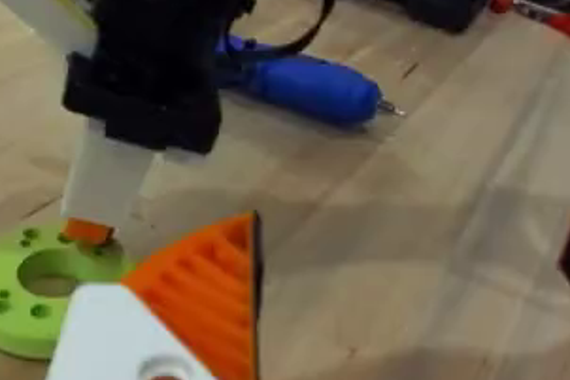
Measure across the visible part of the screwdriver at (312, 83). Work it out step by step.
True size ≈ 4.7 cm
Edges: (302, 114), (321, 59)
Size in pixels = √((321 - 302)² + (114 - 59)²) = 58 px
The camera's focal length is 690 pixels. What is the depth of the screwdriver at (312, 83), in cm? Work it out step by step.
Depth = focal length · true size / size in pixels = 690 · 4.7 / 58 = 55.9 cm
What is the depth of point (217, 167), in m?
0.501
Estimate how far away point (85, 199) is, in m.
0.316
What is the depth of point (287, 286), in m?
0.411
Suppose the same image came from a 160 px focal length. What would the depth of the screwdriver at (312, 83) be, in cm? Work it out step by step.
Depth = focal length · true size / size in pixels = 160 · 4.7 / 58 = 13.0 cm
